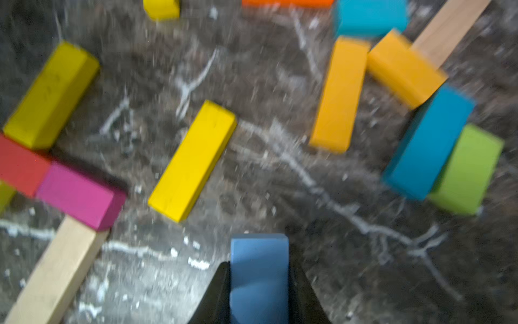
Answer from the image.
1. what length is the orange block at (x=348, y=65)
(in inches)
3.7 in
2. Can you see whether the light blue block at (x=259, y=252) or the orange block at (x=348, y=65) is farther from the camera?
The orange block
3. gripper aperture needed for the orange block at (x=348, y=65), in inches?
1.2 in
